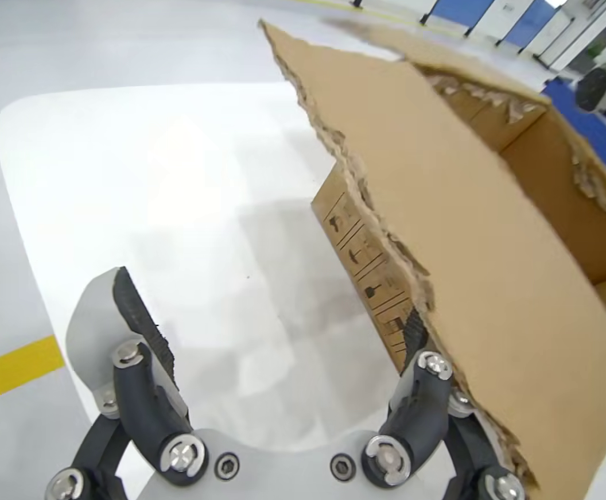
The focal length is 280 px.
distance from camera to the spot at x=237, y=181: 0.300 metres
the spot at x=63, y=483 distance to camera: 0.052 metres
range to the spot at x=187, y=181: 0.273 metres
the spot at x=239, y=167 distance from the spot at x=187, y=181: 0.064 metres
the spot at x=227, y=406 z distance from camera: 0.181 metres
